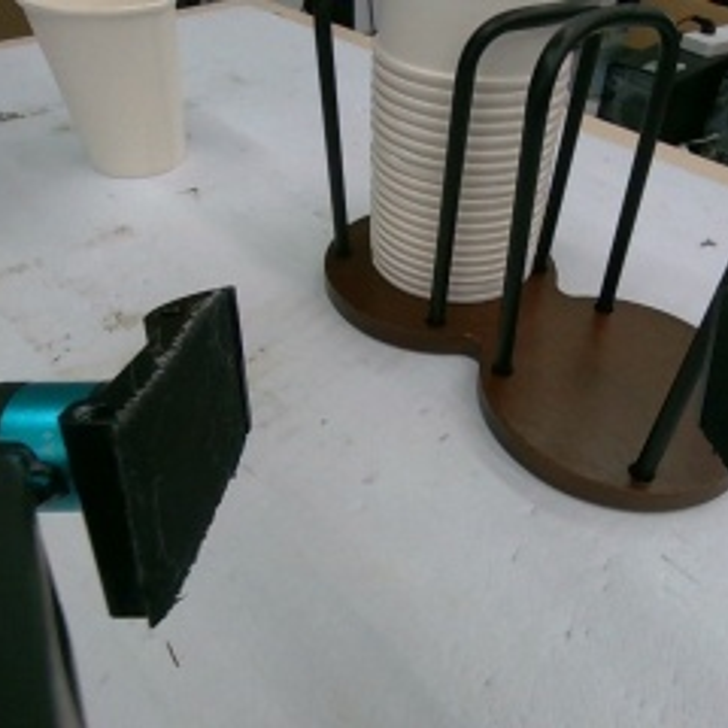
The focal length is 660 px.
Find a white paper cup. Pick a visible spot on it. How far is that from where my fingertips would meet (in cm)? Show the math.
Where the fingertips would meet: pixel (473, 401), depth ~ 11.2 cm
White paper cup: pixel (107, 37), depth ~ 32.0 cm
Ahead = object depth - fingertip depth = 32.0 - 11.2 = 20.8 cm
Right of the fingertips ~ -16.2 cm
Down from the fingertips ~ -16.6 cm
Total distance = sqrt(ahead**2 + right**2 + down**2) = sqrt(20.8**2 + (-16.2)**2 + (-16.6)**2) = 31.2 cm
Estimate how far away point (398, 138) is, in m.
0.245
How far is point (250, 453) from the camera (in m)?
0.231
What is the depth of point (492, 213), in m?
0.257
